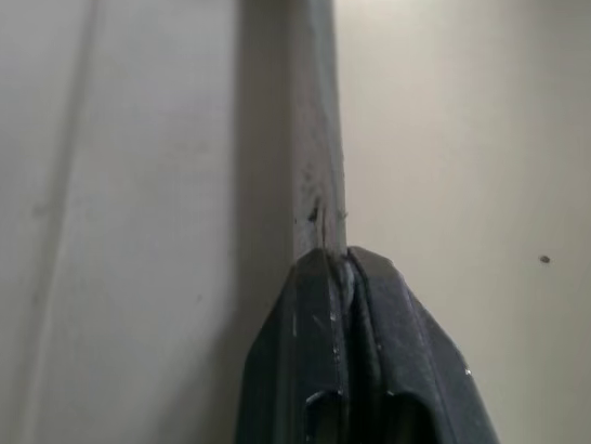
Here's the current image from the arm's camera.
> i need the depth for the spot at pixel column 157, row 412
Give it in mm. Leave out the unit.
88
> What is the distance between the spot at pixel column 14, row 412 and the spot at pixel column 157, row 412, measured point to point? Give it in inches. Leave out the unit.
1
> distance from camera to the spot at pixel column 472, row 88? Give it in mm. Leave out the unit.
142
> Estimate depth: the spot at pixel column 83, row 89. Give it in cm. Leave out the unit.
13
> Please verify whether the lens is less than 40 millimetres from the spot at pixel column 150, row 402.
No
